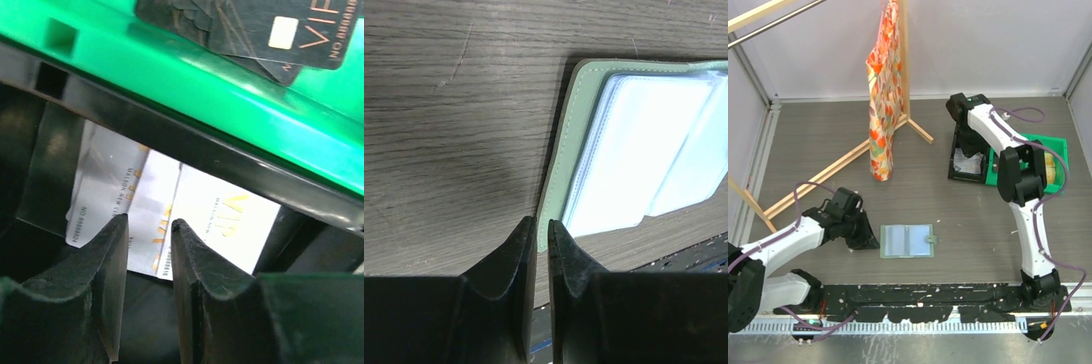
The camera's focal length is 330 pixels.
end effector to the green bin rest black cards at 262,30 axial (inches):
1.8
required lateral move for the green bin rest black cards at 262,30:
right
